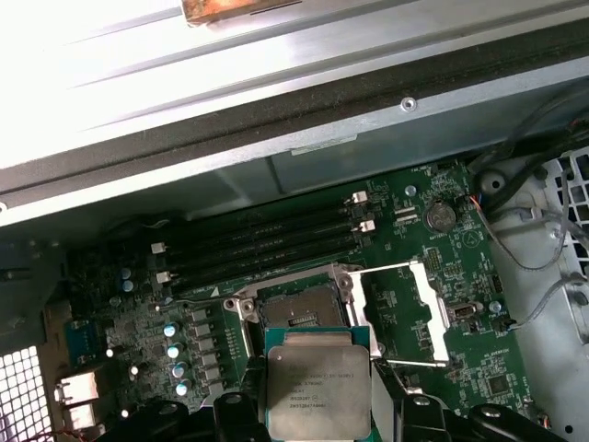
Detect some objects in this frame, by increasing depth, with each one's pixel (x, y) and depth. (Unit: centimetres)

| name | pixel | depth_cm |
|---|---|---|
| black cable | [504, 150] | 21.7 |
| cylindrical capacitor | [136, 369] | 25.0 |
| cylindrical capacitor | [179, 370] | 25.0 |
| cylindrical capacitor | [183, 387] | 25.1 |
| cylindrical capacitor | [173, 352] | 25.2 |
| metal CPU socket bracket | [347, 278] | 25.2 |
| cylindrical capacitor | [170, 330] | 25.4 |
| cylindrical capacitor | [127, 285] | 25.7 |
| cylindrical capacitor | [117, 350] | 25.8 |
| black RAM slot | [309, 251] | 26.0 |
| black RAM slot | [211, 258] | 26.2 |
| green motherboard | [155, 296] | 26.4 |
| black RAM slot | [246, 235] | 26.4 |
| black cable | [573, 279] | 26.7 |
| black cable | [494, 202] | 27.2 |

